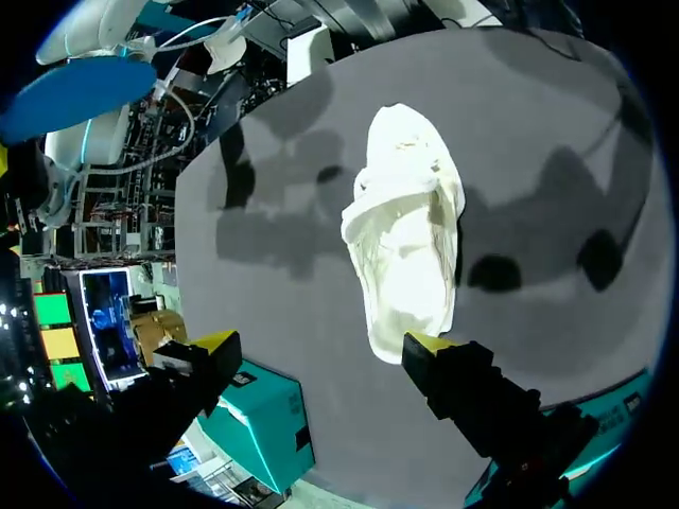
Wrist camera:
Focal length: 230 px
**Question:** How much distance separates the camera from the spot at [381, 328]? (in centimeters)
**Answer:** 20.2 cm

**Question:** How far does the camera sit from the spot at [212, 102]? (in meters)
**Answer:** 2.076 m

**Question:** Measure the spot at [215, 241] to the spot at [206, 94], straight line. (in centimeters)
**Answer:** 313.0 cm

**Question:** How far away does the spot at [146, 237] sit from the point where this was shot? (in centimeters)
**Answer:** 165.2 cm

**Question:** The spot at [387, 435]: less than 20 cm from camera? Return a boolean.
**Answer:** false

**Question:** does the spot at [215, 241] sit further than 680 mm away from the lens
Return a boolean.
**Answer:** false

